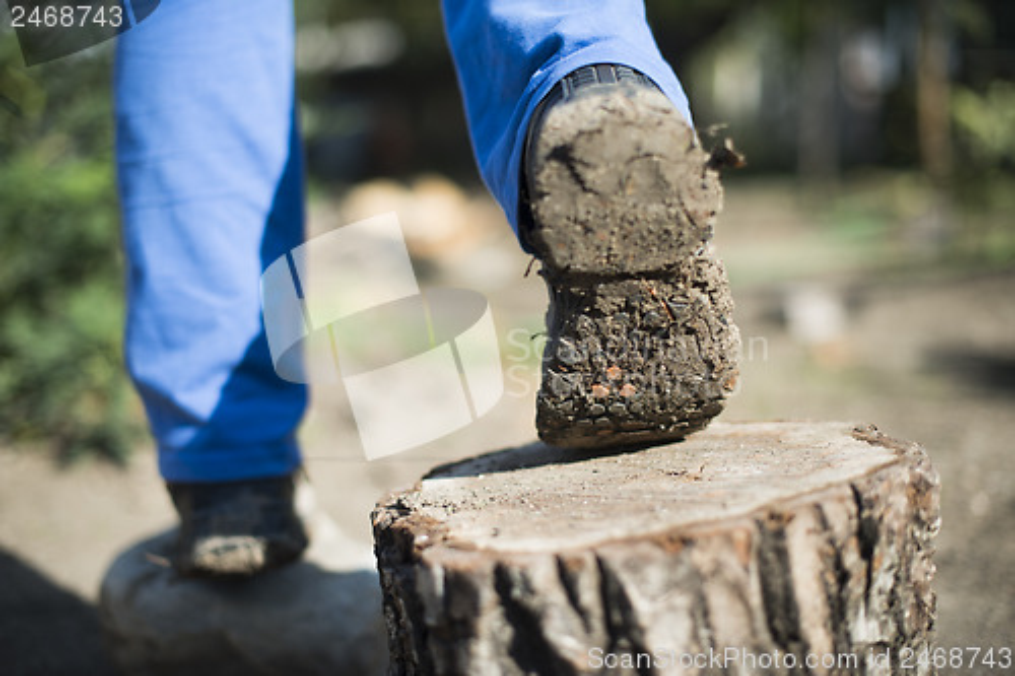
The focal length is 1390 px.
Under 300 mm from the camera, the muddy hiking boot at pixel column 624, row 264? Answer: no
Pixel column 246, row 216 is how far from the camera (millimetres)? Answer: 938 mm
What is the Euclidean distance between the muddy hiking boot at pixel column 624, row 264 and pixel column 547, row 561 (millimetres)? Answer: 165 mm
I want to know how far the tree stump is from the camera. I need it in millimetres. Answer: 692 mm
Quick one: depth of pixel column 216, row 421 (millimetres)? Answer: 924 mm
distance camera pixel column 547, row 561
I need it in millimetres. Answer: 692 mm
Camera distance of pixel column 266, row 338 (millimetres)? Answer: 947 mm
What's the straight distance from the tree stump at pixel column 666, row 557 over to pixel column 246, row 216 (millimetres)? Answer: 403 mm
